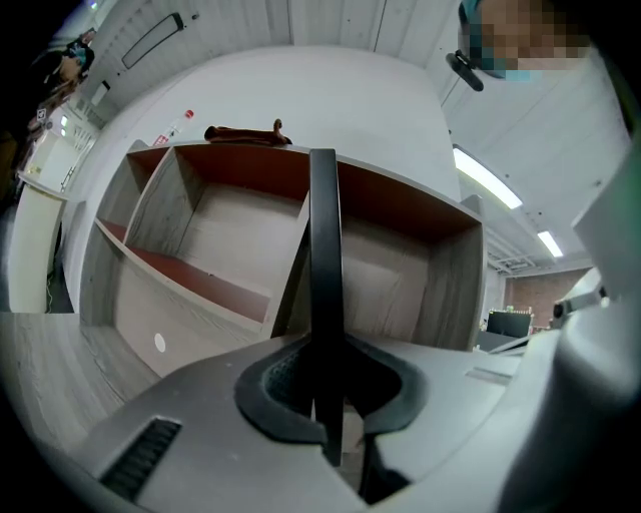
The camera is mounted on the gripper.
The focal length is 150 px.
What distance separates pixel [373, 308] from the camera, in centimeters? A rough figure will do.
approx. 27 centimeters
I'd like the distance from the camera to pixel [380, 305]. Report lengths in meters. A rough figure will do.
approx. 0.27 meters
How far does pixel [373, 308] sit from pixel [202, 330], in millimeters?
approx. 348 millimeters
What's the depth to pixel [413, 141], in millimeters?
approx. 341 millimeters
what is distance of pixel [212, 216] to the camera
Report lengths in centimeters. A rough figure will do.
approx. 29 centimeters
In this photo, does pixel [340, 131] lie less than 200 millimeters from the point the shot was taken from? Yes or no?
no
